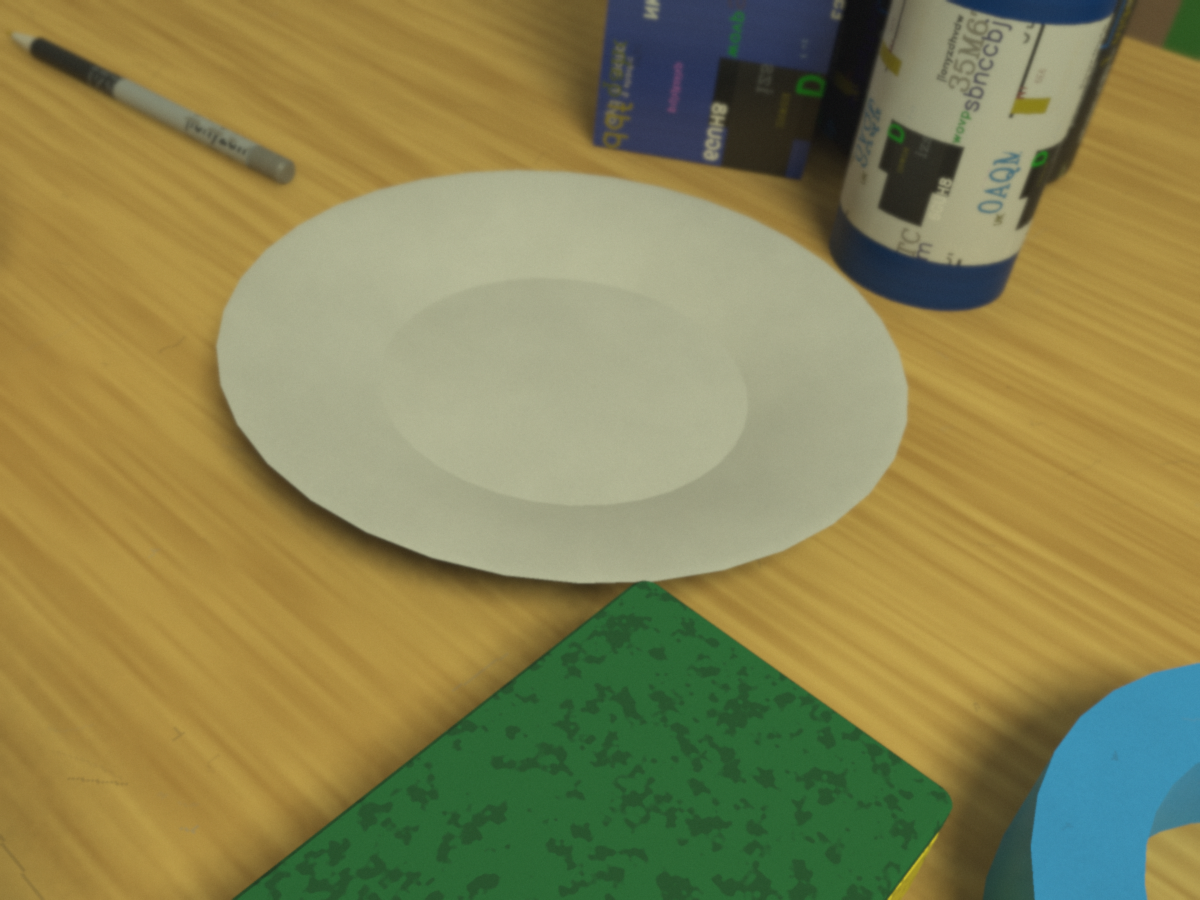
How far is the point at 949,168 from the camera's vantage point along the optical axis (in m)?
0.291

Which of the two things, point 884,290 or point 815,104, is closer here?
point 884,290

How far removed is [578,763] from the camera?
167 millimetres

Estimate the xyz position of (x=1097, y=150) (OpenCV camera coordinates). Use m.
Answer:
(0.176, -0.106, 0.410)

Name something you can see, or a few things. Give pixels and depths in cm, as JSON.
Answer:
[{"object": "pen", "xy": [160, 109], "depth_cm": 34.7}]

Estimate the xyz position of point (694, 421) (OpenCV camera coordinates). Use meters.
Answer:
(0.022, -0.006, 0.263)

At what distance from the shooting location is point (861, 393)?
0.260 m

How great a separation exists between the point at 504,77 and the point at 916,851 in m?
0.316

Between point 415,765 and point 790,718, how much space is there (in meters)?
0.057

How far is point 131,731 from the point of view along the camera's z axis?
0.192 metres

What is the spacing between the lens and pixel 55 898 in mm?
169

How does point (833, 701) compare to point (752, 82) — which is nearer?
point (833, 701)

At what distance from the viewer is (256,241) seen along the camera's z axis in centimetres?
30.9

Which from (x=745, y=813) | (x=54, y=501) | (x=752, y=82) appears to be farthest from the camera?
(x=752, y=82)

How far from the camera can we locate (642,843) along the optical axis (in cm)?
15.8

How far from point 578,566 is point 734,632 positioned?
36 mm

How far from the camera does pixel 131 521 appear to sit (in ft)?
0.746

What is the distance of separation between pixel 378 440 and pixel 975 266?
0.552 feet
